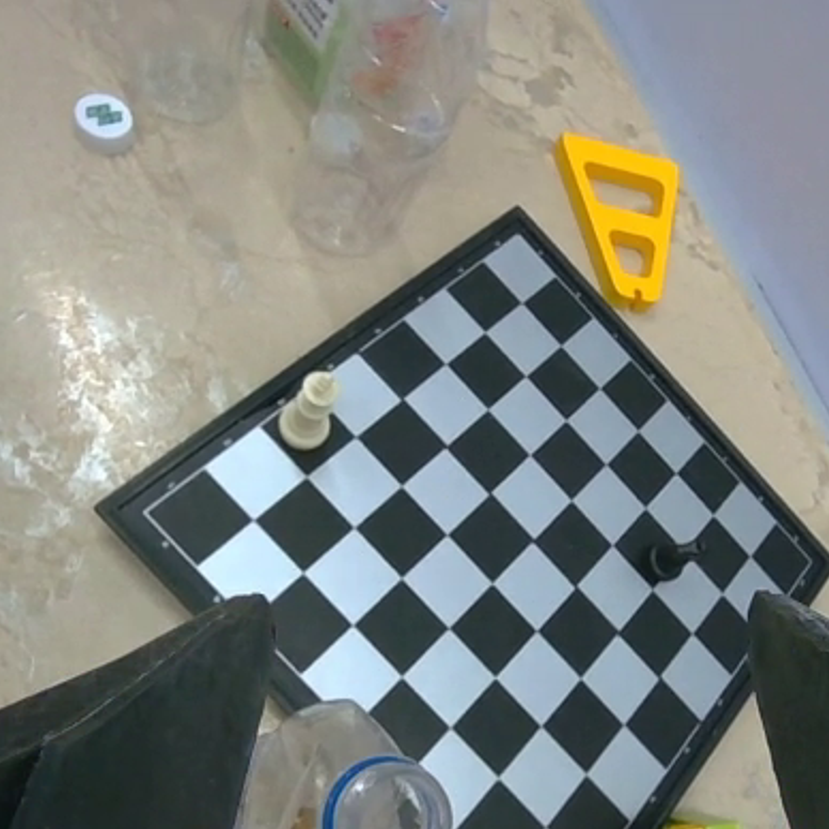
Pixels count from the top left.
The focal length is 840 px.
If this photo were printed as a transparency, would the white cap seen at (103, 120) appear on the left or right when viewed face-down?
right
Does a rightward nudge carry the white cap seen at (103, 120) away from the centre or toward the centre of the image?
toward the centre
